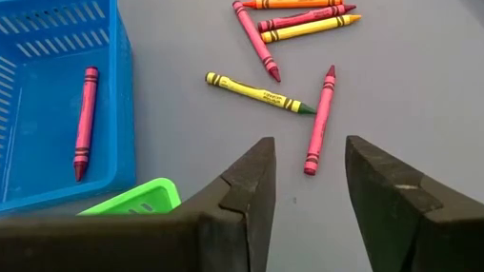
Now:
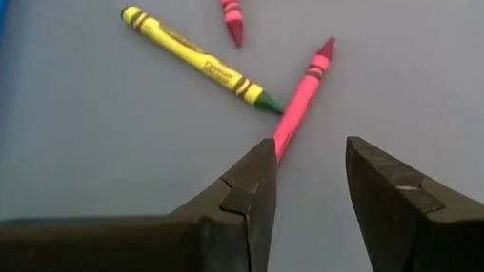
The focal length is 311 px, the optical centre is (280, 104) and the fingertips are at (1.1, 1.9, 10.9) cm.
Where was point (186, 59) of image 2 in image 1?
[250, 95]
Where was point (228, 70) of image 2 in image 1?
[277, 95]
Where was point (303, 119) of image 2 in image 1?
[329, 115]
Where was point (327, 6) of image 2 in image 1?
[324, 49]
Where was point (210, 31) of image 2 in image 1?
[259, 78]
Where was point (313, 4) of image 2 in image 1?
[316, 49]
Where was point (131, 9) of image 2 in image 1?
[210, 74]
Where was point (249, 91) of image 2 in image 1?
[293, 105]
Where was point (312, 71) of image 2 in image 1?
[326, 85]
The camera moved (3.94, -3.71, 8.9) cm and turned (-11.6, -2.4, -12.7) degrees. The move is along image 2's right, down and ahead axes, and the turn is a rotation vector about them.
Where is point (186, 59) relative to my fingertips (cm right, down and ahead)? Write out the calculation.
Same point in image 1: (250, 95)
Lens distortion: small
Without the rotation = (250, 95) rotated by (11.6, 2.4, 12.7) degrees = (272, 26)
Parallax in x = 272 - 186 = 86 px
Pixels from centre = 272 - 280 = -8 px
Depth = (focal length * move right - pixels from centre * move ahead) / parallax = (311 * 3.94 - (-8) * 8.9) / 86 = (1225.34 - (-71.2)) / 86 = 1296.54 / 86 = 15.1 cm
Right of the camera = (x - centre x) * depth / focal length = (186 - 280) * 15.1 / 311 = -4.6 cm
Down from the camera = (y - centre y) * depth / focal length = (59 - 104) * 15.1 / 311 = -2.2 cm
Offset = (right, down, depth) - fingertips = (-4.6, -2.2, 15.1) - (1.1, 1.9, 10.9) = (-5.7, -4.1, 4.2) cm
Between the fingers? no
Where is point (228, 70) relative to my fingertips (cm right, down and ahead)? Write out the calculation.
Same point in image 1: (277, 95)
Lens distortion: small
Without the rotation = (277, 95) rotated by (11.6, 2.4, 12.7) degrees = (299, 32)
Parallax in x = 299 - 228 = 71 px
Pixels from centre = 299 - 280 = 19 px
Depth = (focal length * move right - pixels from centre * move ahead) / parallax = (311 * 3.94 - 19 * 8.9) / 71 = (1225.34 - 169.1) / 71 = 1056.24 / 71 = 14.9 cm
Right of the camera = (x - centre x) * depth / focal length = (228 - 280) * 14.9 / 311 = -2.5 cm
Down from the camera = (y - centre y) * depth / focal length = (70 - 104) * 14.9 / 311 = -1.6 cm
Offset = (right, down, depth) - fingertips = (-2.5, -1.6, 14.9) - (1.1, 1.9, 10.9) = (-3.6, -3.5, 4.0) cm
Between the fingers? no
